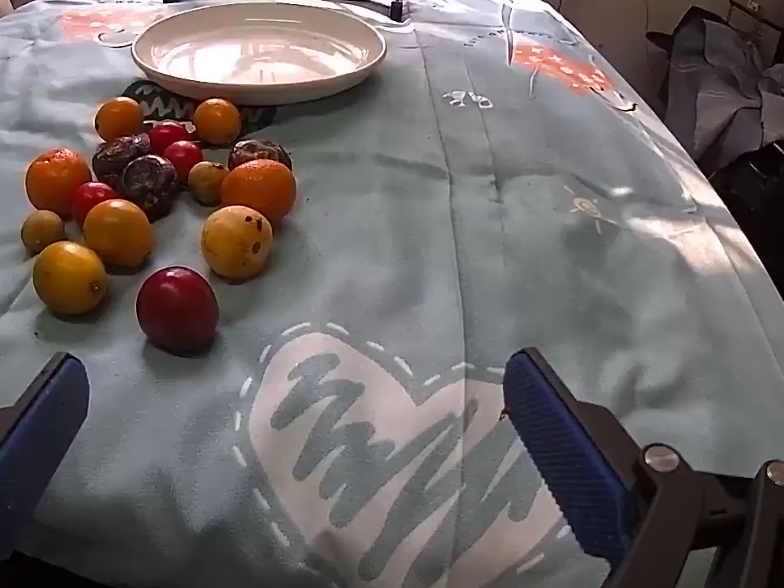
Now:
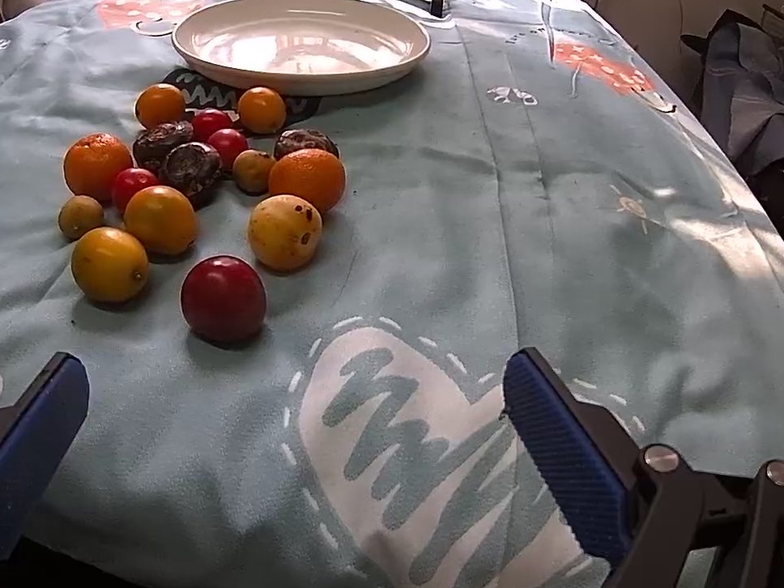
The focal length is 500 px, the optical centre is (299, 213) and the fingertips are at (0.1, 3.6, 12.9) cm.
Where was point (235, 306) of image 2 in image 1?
[188, 315]
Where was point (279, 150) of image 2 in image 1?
[232, 160]
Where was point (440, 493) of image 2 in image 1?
[386, 492]
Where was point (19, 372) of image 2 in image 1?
out of view
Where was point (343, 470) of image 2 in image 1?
[292, 472]
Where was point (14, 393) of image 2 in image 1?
[6, 396]
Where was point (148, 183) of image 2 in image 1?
[105, 197]
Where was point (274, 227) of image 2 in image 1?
[226, 237]
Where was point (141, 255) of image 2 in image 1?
[99, 267]
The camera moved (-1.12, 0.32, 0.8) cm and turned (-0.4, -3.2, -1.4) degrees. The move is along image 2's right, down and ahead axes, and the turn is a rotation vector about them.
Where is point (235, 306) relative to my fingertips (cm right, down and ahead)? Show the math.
In image 1: (188, 315)
Lens distortion: too large to triangulate
Depth: about 21.3 cm
Right of the camera: about -2.8 cm
Down from the camera: about 4.1 cm
From the fingertips = (right, down, depth) - fingertips = (-2.8, 4.1, 21.3) - (0.1, 3.6, 12.9) = (-2.9, 0.5, 8.4) cm
Between the fingers? no
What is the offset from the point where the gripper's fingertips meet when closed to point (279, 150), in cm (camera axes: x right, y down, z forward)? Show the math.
In image 1: (232, 160)
Lens distortion: small
Without the rotation = (232, 160) rotated by (0.4, 3.2, 1.4) degrees = (262, 156)
Disparity in x = 262 - 279 = -17 px
Pixels from centre = 262 - 299 = -37 px
Depth = (focal length * move right - pixels from centre * move ahead) / disparity = (500 * (-1.12) - (-37) * 0.8) / (-17) = (-560 - (-29.6)) / (-17) = -530.4 / (-17) = 31.2 cm
Right of the camera = (x - centre x) * depth / focal length = (279 - 299) * 31.2 / 500 = -1.2 cm
Down from the camera = (y - centre y) * depth / focal length = (150 - 213) * 31.2 / 500 = -3.9 cm
From the fingertips = (right, down, depth) - fingertips = (-1.2, -3.9, 31.2) - (0.1, 3.6, 12.9) = (-1.3, -7.5, 18.3) cm
Between the fingers? no
